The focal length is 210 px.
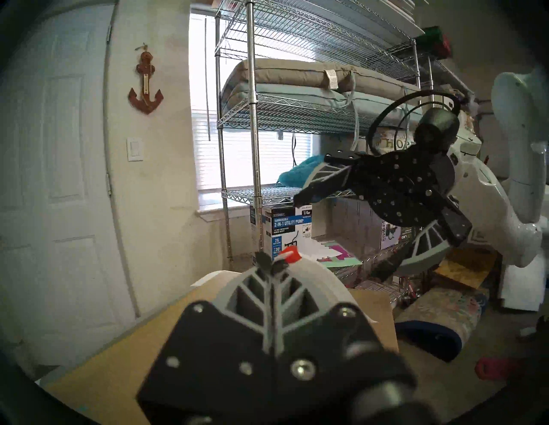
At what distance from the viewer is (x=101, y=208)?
3.045 feet

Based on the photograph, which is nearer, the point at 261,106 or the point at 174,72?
the point at 261,106

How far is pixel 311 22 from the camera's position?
0.99 metres

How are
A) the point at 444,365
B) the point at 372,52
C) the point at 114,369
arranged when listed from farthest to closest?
the point at 372,52, the point at 444,365, the point at 114,369

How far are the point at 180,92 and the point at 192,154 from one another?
0.33 metres

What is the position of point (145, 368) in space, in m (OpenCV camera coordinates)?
(-0.208, 0.255, 0.285)

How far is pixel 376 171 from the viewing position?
0.20m

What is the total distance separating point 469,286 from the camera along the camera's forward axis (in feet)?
4.28

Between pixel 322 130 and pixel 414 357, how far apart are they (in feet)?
5.04

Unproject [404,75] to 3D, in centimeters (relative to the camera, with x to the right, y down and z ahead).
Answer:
(98.5, -103.2, 135.0)

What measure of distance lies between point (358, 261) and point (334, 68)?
0.94 meters

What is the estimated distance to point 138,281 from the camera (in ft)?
3.48

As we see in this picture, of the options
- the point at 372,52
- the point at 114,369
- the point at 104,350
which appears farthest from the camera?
the point at 372,52

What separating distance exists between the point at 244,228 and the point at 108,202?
0.76 m

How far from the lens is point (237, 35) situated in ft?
3.02

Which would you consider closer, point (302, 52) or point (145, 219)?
point (145, 219)

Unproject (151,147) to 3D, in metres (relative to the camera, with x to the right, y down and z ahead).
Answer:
(-0.614, -0.328, 0.980)

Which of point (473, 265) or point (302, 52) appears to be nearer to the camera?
point (302, 52)

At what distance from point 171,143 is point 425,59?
6.505 ft

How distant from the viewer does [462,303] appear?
4.010 feet

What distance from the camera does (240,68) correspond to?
0.74m

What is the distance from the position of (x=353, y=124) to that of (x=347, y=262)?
2.617ft

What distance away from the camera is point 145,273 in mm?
1073
